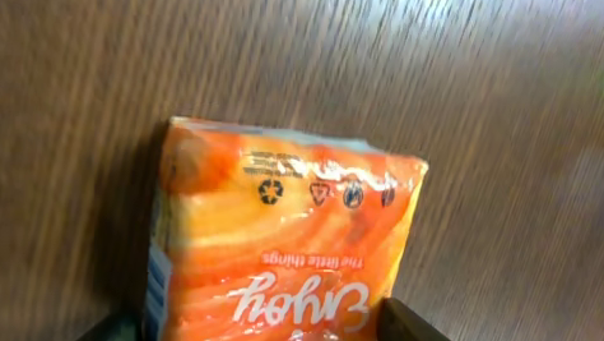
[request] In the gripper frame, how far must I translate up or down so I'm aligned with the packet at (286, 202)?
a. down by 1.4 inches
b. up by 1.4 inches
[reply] b
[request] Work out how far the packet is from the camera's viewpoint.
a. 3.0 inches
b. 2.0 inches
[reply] a
